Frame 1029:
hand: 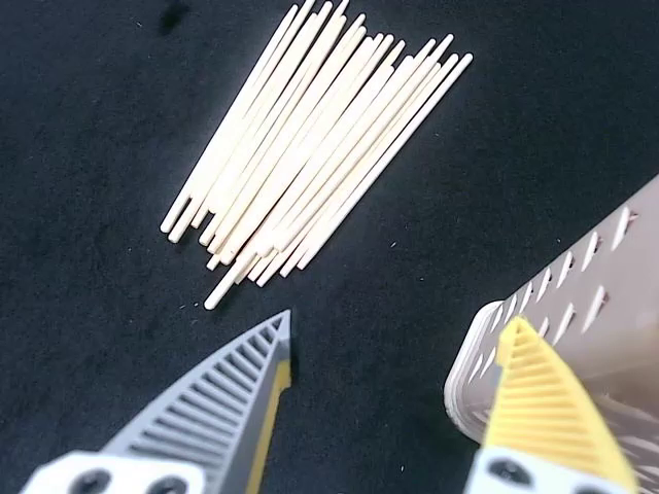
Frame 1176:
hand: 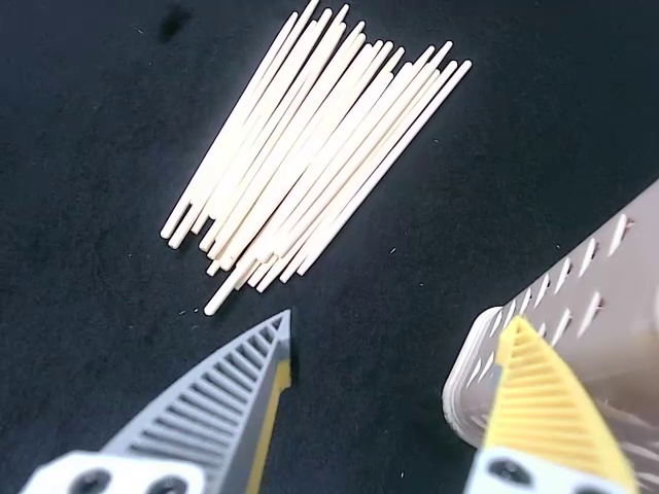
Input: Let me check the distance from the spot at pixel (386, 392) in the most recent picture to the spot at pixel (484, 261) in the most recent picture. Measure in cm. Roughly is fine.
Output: 9 centimeters
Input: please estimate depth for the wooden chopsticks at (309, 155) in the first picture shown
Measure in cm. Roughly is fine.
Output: 28 centimeters
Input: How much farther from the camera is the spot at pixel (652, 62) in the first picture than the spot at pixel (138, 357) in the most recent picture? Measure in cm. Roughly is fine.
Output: 6 centimeters
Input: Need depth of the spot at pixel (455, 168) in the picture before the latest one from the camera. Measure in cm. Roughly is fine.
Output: 28 centimeters
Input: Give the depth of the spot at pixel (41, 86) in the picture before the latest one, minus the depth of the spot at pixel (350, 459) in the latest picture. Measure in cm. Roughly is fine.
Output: 7 centimeters
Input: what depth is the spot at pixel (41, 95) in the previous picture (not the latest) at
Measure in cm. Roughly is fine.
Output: 30 centimeters
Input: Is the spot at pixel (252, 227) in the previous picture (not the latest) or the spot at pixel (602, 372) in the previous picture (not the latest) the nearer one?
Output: the spot at pixel (602, 372) in the previous picture (not the latest)
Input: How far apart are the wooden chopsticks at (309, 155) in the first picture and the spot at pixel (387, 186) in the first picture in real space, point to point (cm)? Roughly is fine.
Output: 5 centimeters
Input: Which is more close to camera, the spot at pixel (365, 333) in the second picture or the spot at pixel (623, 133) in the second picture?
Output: the spot at pixel (365, 333) in the second picture
